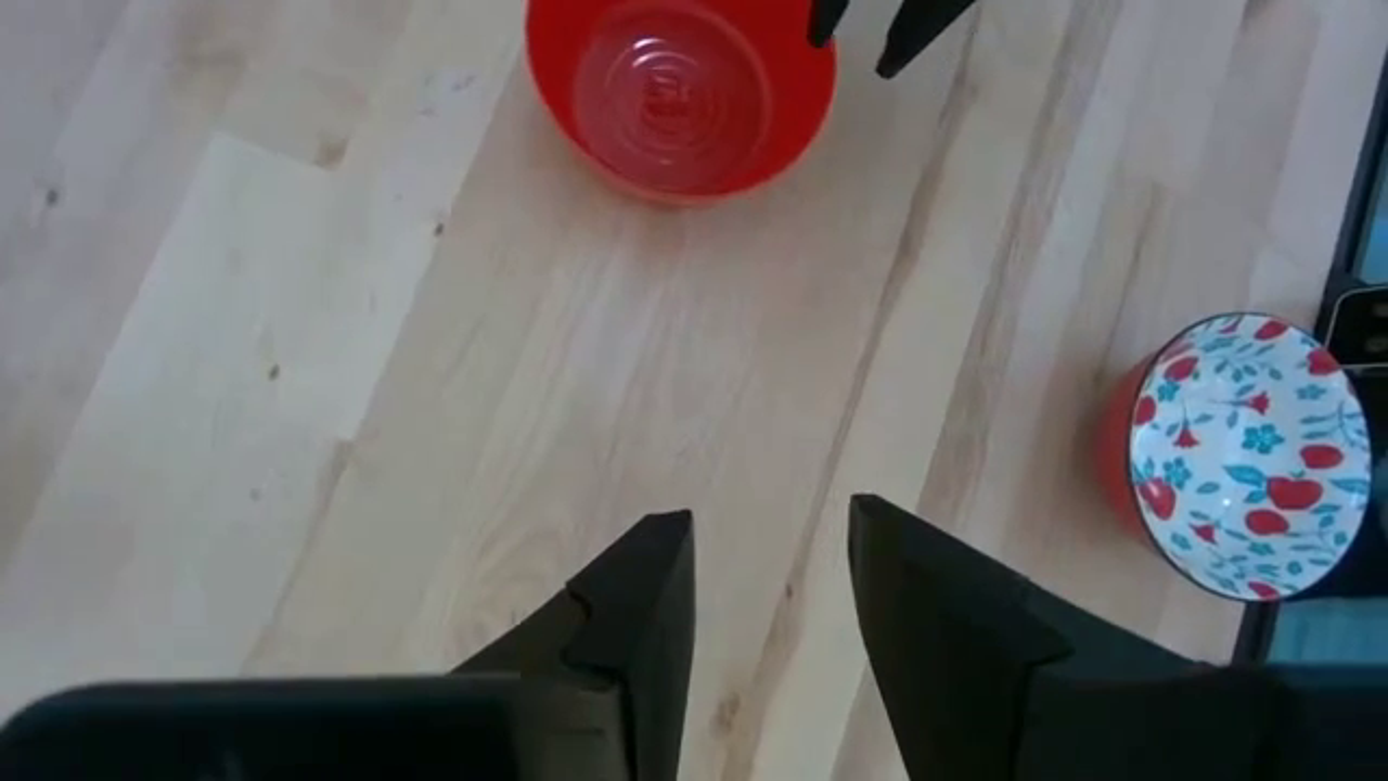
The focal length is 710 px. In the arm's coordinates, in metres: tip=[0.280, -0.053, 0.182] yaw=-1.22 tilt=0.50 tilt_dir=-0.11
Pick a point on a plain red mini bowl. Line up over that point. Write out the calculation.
Plain red mini bowl: at (686, 83)
Where the gripper would land: (620, 485)
Offset right in the image ~ 0.025 m
Offset up in the image ~ 0.173 m
Image right, in the arm's axes = (cos(yaw), sin(yaw)) = (cos(-1.22), sin(-1.22)) = (0.344, -0.939)
Image up, in the arm's axes = (-sin(yaw), cos(yaw)) = (0.939, 0.344)
Move = offset right * image right + offset up * image up = 0.025 * (0.344, -0.939) + 0.173 * (0.939, 0.344) = (0.171, 0.036) m
Target = tip + move = (0.280, -0.053) + (0.171, 0.036) = (0.451, -0.017) m
Distance to move = sqrt(0.171**2 + 0.036**2) = 0.175 m
Already lined up (within 0.02 m)? 0.175 >= 0.02, so no
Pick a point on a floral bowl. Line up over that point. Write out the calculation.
Floral bowl: at (1230, 452)
Where the gripper would land: (620, 485)
Offset right in the image ~ 0.286 m
Offset up in the image ~ 0.014 m
Image right, in the arm's axes = (cos(yaw), sin(yaw)) = (cos(-1.22), sin(-1.22)) = (0.344, -0.939)
Image up, in the arm's axes = (-sin(yaw), cos(yaw)) = (0.939, 0.344)
Move = offset right * image right + offset up * image up = 0.286 * (0.344, -0.939) + 0.014 * (0.939, 0.344) = (0.112, -0.264) m
Target = tip + move = (0.280, -0.053) + (0.112, -0.264) = (0.392, -0.317) m
Distance to move = sqrt(0.112**2 + (-0.264)**2) = 0.287 m
Already lined up (within 0.02 m)? 0.287 >= 0.02, so no
